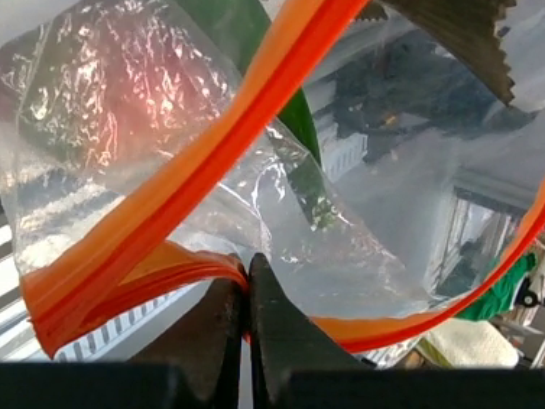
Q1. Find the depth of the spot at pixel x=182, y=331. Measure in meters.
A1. 0.095 meters

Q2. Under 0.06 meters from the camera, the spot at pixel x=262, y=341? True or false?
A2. false

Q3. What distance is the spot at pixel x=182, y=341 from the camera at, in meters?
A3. 0.090 meters

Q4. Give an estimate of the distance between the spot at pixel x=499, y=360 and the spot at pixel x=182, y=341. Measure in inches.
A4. 78.7 inches

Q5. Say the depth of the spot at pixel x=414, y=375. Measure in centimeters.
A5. 3.5 centimeters

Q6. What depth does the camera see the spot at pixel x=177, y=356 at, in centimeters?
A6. 8.4 centimeters

